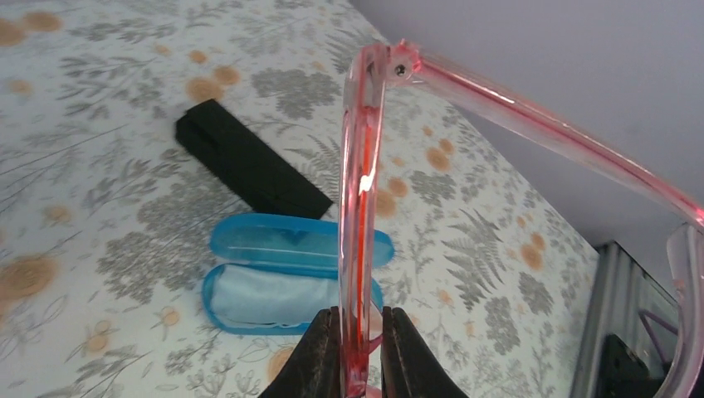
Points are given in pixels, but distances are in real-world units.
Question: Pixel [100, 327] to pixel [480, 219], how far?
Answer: About 447 millimetres.

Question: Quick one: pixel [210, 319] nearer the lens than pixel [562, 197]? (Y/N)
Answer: Y.

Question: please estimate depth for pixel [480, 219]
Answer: About 510 millimetres.

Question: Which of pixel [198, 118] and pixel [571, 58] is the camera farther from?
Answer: Pixel [571, 58].

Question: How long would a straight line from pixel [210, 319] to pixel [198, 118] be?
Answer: About 181 millimetres.

